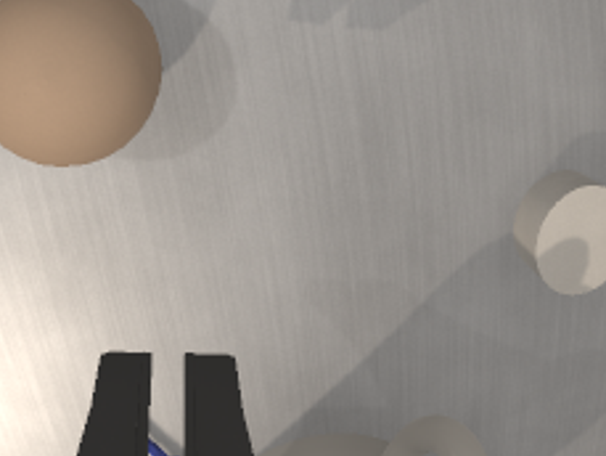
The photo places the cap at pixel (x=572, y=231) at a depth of 17.3 cm.
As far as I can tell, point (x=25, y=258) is 16.9 cm from the camera.
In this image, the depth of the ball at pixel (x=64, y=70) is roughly 11.5 cm.
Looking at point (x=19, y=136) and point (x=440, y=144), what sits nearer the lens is point (x=19, y=136).
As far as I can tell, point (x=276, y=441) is 20.1 cm from the camera.
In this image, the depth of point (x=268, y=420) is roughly 19.8 cm.
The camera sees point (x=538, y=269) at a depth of 17.5 cm.
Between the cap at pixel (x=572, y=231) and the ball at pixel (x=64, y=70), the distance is 13.5 cm.
